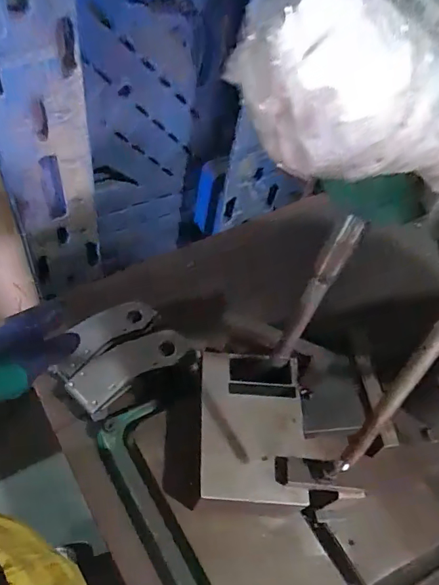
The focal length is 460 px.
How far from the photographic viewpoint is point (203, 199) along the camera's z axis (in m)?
1.142

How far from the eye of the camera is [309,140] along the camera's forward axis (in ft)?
0.441

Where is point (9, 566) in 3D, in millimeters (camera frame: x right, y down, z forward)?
(-166, 219, 306)

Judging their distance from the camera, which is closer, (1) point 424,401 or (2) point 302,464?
(2) point 302,464

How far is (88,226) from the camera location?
897mm

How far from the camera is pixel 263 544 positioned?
1.699 ft

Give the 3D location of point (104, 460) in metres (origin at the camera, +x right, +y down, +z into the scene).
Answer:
(-0.157, 0.233, 0.582)

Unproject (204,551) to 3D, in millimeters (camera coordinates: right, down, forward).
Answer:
(-15, 312, 502)

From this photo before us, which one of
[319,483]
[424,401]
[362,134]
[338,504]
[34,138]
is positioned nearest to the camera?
[362,134]

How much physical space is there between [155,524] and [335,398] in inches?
10.94

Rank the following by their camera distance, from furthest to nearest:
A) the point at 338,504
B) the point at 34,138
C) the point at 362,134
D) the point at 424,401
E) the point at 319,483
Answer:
the point at 34,138 > the point at 424,401 > the point at 338,504 > the point at 319,483 > the point at 362,134

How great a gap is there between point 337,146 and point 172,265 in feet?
2.261

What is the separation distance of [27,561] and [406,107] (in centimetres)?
39.6

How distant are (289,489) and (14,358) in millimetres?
346

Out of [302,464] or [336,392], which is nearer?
[302,464]

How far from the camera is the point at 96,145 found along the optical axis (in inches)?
37.13

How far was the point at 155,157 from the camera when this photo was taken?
1027 mm

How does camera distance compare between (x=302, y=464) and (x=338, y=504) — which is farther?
(x=338, y=504)

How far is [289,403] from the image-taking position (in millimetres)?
547

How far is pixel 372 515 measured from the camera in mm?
546

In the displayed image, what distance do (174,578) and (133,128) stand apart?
2.622 feet

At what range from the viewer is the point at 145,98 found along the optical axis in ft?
3.026

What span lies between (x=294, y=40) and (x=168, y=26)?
2.803ft
